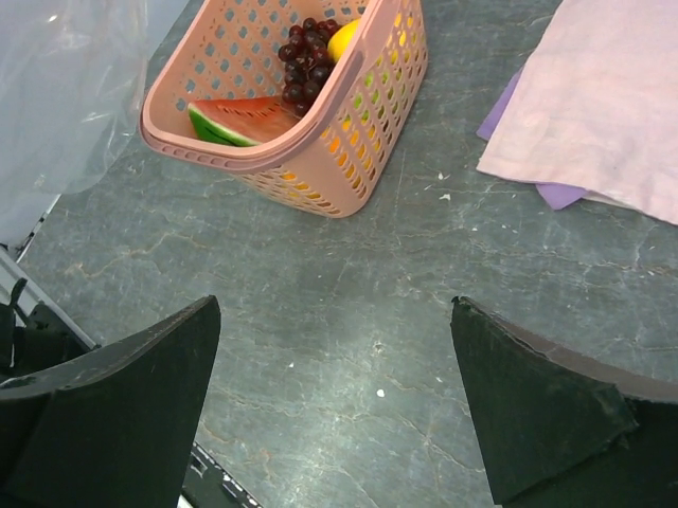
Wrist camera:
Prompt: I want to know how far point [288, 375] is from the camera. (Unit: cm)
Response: Point [288, 375] sits about 42.0 cm away.

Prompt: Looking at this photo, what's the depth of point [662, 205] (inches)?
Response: About 13.1 in from the camera.

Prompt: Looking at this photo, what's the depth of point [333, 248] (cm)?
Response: Close to 44.9 cm.

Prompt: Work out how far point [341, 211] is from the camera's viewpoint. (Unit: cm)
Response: It's roughly 43.0 cm from the lens.

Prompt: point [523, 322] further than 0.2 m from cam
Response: yes

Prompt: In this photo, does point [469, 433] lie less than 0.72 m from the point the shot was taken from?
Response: yes

